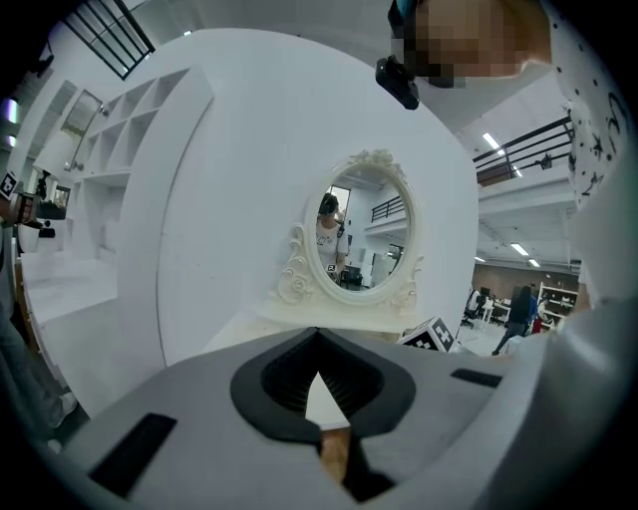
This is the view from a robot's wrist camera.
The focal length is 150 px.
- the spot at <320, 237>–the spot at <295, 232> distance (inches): 4.2
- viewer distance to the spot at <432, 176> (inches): 26.1
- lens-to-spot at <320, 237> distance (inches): 24.1
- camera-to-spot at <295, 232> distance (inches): 22.6
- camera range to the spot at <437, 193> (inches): 26.4
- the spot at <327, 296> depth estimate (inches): 23.7
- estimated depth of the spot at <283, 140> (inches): 22.9
